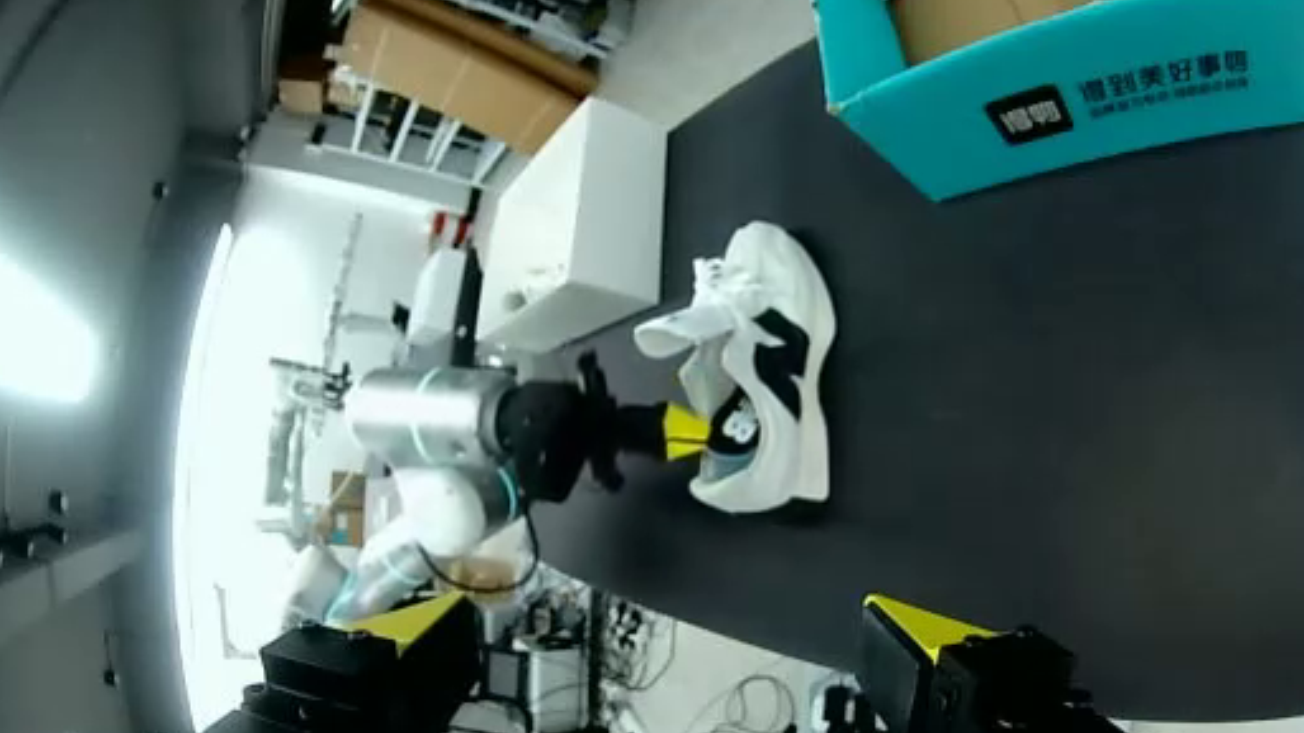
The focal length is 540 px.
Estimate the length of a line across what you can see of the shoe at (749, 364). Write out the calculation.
Real size ≈ 24.0 cm
Endpoints: (710, 259), (798, 495)
Apparent size = √((798 − 710)² + (495 − 259)²) = 252 px
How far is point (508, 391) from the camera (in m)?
0.49
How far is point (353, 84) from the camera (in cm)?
328.4
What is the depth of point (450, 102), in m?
3.13
